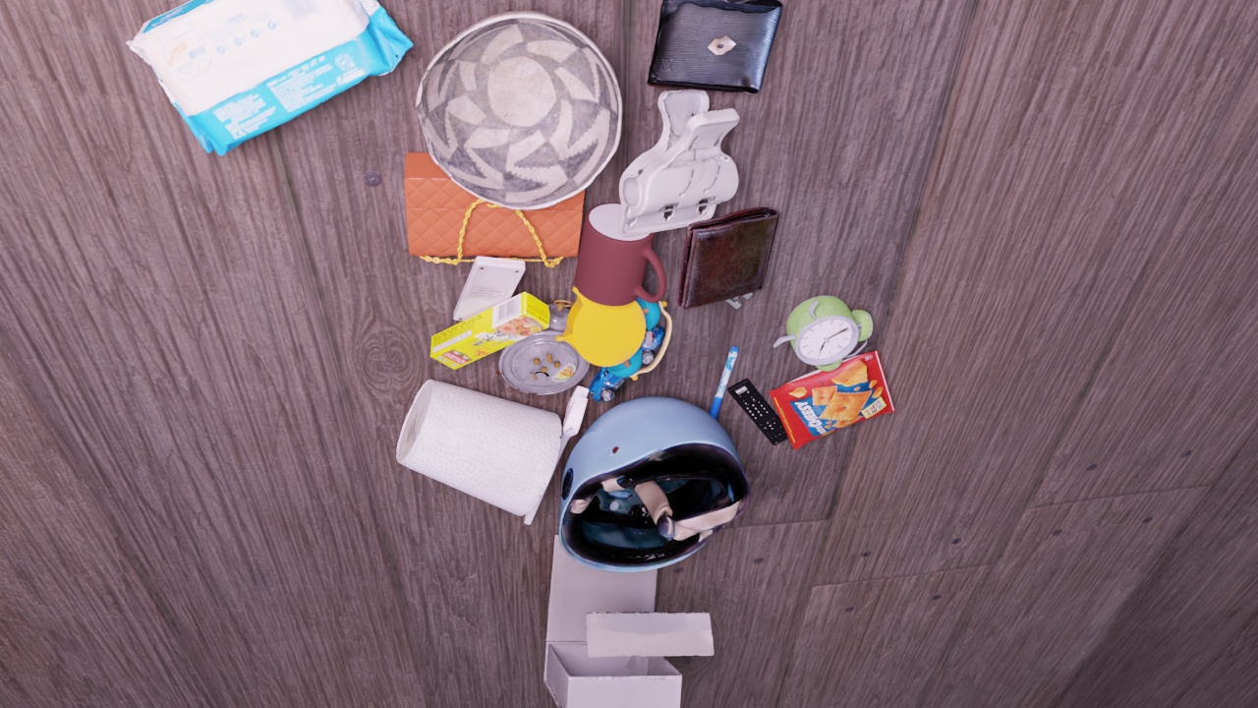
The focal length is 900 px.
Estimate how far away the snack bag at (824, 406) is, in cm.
118.3
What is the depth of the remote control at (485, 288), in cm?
96.3
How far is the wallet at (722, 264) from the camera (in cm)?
97.6
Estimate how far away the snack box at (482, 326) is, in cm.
99.9
